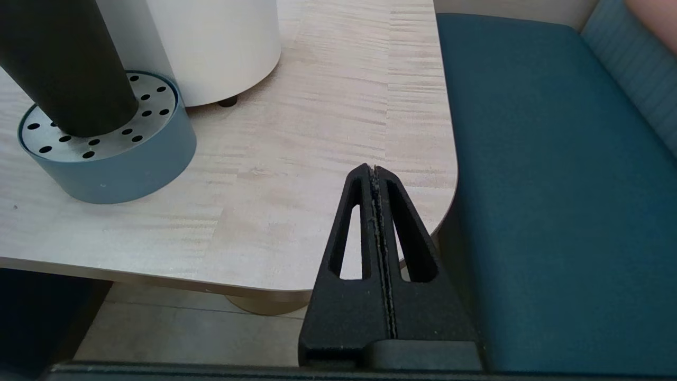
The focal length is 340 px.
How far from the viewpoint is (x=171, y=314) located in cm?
98.7

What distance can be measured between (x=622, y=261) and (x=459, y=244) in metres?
0.267

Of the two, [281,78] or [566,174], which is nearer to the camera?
[281,78]

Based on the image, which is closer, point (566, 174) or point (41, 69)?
point (41, 69)

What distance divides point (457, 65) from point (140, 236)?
927 millimetres

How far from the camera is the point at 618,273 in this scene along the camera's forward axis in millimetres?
561

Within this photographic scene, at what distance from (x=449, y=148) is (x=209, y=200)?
22.4 centimetres

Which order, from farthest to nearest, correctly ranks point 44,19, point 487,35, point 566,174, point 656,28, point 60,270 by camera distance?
1. point 487,35
2. point 656,28
3. point 566,174
4. point 60,270
5. point 44,19

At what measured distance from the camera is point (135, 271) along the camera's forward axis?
0.819ft

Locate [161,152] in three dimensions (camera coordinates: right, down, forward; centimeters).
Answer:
(-14.5, -3.2, 27.6)

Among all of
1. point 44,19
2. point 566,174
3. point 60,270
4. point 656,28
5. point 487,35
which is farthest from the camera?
point 487,35

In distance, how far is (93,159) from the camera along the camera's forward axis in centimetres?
24.6

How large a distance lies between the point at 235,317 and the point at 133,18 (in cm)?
87.5

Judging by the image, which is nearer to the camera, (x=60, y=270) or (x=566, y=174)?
(x=60, y=270)

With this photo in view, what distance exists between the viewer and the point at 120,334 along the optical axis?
955 millimetres

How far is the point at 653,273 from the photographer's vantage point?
22.12 inches

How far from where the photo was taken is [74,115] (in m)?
0.248

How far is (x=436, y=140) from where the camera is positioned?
333mm

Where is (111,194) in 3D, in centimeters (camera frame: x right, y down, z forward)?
(-18.5, 0.3, 27.5)

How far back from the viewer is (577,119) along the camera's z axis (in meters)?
0.811

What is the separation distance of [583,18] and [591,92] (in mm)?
474

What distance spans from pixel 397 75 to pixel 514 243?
0.387 metres

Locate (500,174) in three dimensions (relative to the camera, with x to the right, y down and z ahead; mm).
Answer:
(332, -35, 699)
